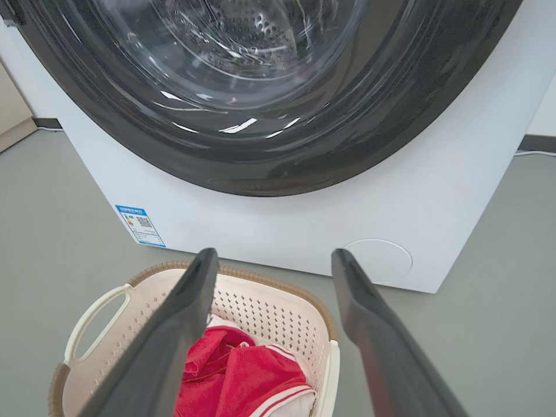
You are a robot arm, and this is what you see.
more distant of the point at (215,378) / the point at (493,255): the point at (493,255)
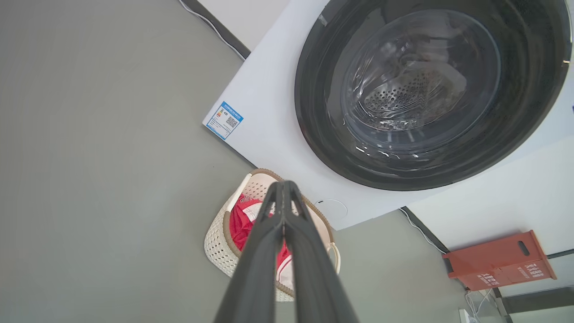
more distant of the point at (413,271) / the basket at (214,244): the point at (413,271)
